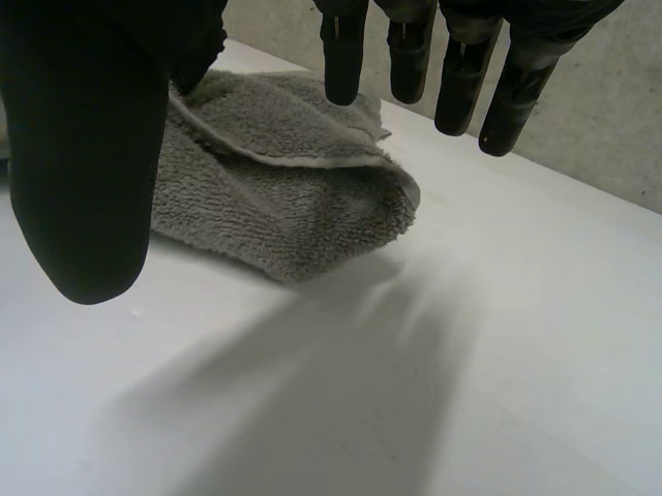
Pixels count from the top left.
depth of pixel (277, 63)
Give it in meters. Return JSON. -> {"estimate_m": 0.752}
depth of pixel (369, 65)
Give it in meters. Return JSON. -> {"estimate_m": 0.710}
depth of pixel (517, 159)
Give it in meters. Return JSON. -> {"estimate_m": 0.605}
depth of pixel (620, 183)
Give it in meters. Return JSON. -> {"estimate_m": 0.580}
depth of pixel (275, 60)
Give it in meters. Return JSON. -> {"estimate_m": 0.770}
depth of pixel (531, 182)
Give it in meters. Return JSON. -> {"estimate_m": 0.548}
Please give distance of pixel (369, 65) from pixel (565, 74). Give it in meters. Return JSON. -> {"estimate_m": 0.306}
